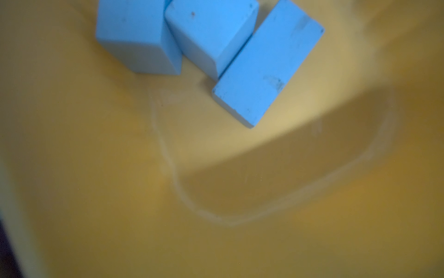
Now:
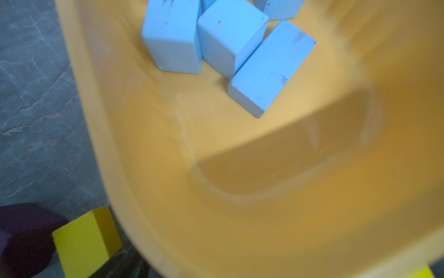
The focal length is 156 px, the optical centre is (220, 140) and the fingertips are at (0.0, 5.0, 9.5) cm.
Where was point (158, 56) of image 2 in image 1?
[124, 58]
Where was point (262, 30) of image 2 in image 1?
[252, 20]
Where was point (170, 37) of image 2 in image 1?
[131, 39]
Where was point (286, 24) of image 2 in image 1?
[286, 4]
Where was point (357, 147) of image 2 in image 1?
[365, 158]
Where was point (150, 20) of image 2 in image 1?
[105, 16]
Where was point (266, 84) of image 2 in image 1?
[257, 91]
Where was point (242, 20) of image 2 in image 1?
[223, 9]
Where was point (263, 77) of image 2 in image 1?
[254, 83]
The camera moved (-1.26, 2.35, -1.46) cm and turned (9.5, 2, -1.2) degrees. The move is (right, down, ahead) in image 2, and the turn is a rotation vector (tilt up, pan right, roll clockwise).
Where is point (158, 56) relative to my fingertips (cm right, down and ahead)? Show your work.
Match in image 1: (124, 58)
Lens distortion: small
Without the rotation = (124, 58) rotated by (-9.5, -2, 1.2) degrees = (125, 85)
Disparity in x = 125 − 158 = -33 px
Pixels from centre = 125 − 220 = -95 px
Depth = (focal length × move right − pixels from centre × move ahead) ÷ disparity = (156 × (-1.26) − (-95) × (-1.46)) ÷ (-33) = (-196.56 − 138.7) ÷ (-33) = -335.26 ÷ (-33) = 10.2 cm
Right of the camera ≈ -4.1 cm
Down from the camera ≈ -5.2 cm
Offset = (right, down, depth) − fingertips = (-4.1, -5.2, 10.2) − (0.0, 5.0, 9.5) = (-4.1, -10.2, 0.7) cm
Is that point where the fingertips would close? no
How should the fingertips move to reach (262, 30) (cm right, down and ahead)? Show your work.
Match in image 1: (252, 20)
Lens distortion: small
Without the rotation = (252, 20) rotated by (-9.5, -2, 1.2) degrees = (245, 58)
Disparity in y = 58 − 30 = 28 px
Pixels from centre = 58 − 140 = -82 px
Depth = (focal length × move down − pixels from centre × move ahead) ÷ disparity = (156 × 2.35 − (-82) × (-1.46)) ÷ 28 = (366.6 − 119.72) ÷ 28 = 246.88 ÷ 28 = 8.8 cm
Right of the camera ≈ 2.4 cm
Down from the camera ≈ -5.8 cm
Offset = (right, down, depth) − fingertips = (2.4, -5.8, 8.8) − (0.0, 5.0, 9.5) = (2.4, -10.8, -0.7) cm
Is that point where the fingertips would close? no
